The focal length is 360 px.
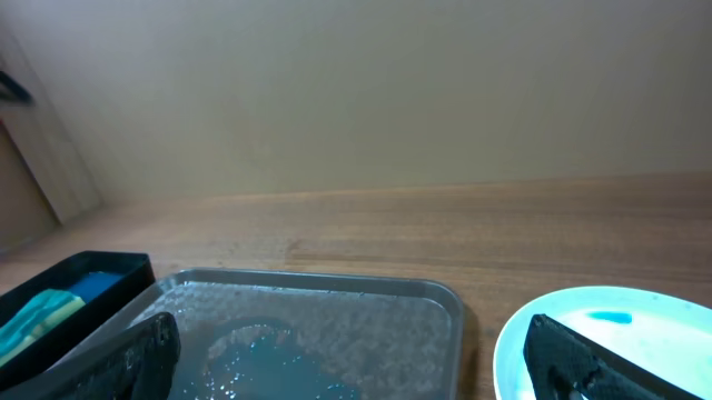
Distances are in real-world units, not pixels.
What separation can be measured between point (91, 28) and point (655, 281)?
0.978m

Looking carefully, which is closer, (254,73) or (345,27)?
(345,27)

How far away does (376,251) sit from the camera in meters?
0.475

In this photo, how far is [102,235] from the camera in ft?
2.444

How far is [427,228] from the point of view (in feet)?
1.646

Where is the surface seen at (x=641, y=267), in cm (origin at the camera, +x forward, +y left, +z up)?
(35.3, -28.5, -6.8)

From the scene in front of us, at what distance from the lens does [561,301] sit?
296 mm

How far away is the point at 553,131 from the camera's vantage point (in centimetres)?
52.6

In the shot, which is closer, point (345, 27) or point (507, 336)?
point (507, 336)

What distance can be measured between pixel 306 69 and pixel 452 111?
0.250 metres

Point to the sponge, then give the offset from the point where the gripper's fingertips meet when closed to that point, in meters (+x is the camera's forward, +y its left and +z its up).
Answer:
(39, 308), offset (0.361, 0.399, -0.105)

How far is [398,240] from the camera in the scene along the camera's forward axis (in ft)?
1.606

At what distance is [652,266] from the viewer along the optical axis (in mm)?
351

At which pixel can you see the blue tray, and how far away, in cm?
(78, 272), 56.8 cm

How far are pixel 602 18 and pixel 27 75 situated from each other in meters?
1.116

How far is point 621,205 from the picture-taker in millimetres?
458

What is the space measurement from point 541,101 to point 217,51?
0.543 metres

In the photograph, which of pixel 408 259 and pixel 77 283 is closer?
pixel 408 259

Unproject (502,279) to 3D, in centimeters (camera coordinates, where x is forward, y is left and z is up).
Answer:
(37.8, -15.7, -8.5)
